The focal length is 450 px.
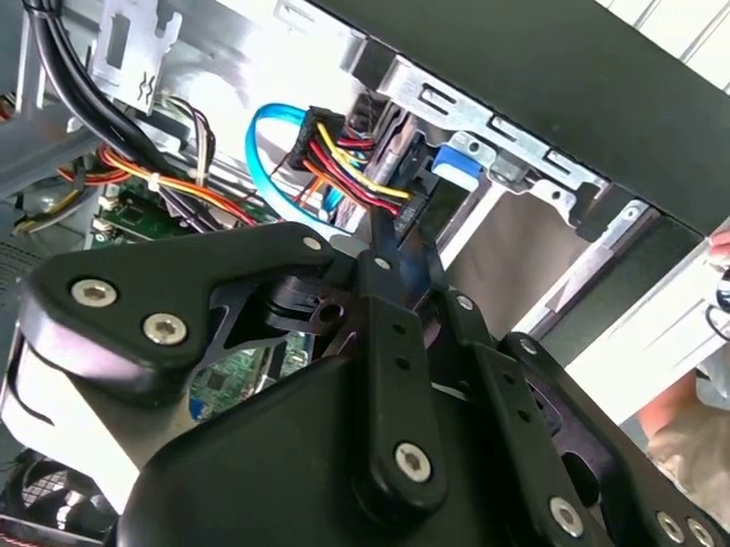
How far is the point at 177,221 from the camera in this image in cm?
32.5

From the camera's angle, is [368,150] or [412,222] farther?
[368,150]

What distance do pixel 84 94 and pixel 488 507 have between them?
0.691 feet

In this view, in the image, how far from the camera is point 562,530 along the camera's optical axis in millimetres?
63

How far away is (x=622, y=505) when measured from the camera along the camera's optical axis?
83 mm

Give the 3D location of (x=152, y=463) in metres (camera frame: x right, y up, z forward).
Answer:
(-0.028, -0.025, 0.058)

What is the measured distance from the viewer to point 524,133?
0.14 meters

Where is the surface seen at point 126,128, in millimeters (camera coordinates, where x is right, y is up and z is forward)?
(-113, 68, 212)

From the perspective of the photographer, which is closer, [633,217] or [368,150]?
[633,217]

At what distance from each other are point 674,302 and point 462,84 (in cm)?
34.6

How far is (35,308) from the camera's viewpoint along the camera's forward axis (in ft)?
0.21

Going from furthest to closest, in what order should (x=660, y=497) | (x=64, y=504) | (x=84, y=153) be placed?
1. (x=64, y=504)
2. (x=84, y=153)
3. (x=660, y=497)

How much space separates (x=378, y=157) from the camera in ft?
0.66

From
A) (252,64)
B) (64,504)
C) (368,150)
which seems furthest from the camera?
(64,504)

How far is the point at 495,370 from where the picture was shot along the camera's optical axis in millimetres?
96

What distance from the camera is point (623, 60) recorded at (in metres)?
0.12

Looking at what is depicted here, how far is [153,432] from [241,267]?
36mm

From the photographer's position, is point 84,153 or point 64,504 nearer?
point 84,153

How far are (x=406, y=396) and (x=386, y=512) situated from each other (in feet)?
0.07

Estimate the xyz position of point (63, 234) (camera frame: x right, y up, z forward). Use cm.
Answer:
(-23.3, 2.9, 34.6)

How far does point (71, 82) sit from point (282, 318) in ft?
0.48

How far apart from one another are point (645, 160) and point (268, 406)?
0.14 m

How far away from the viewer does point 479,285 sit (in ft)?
0.93
